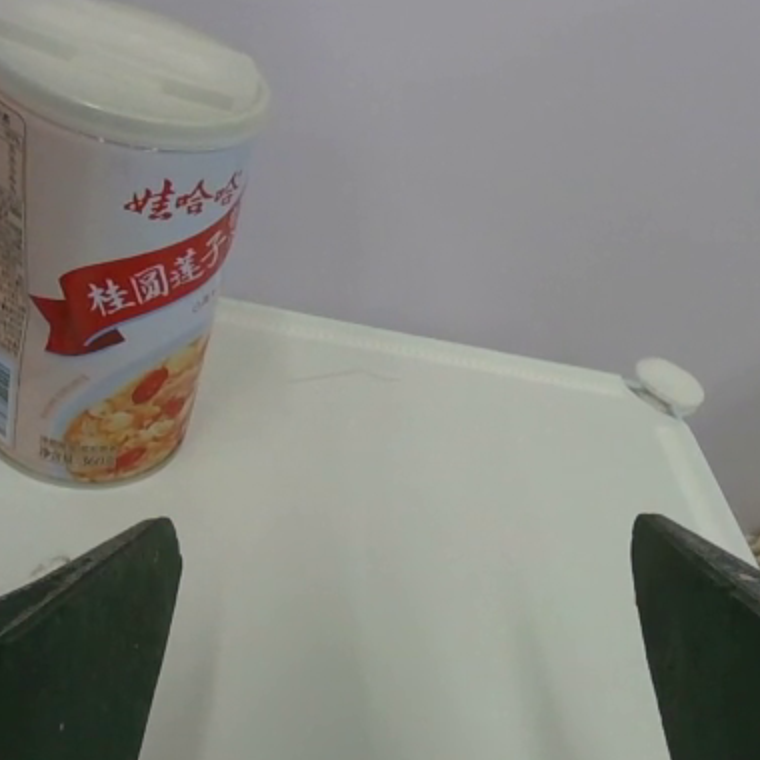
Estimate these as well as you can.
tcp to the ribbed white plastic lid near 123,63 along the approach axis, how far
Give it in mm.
97
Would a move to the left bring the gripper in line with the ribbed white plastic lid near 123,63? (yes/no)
yes
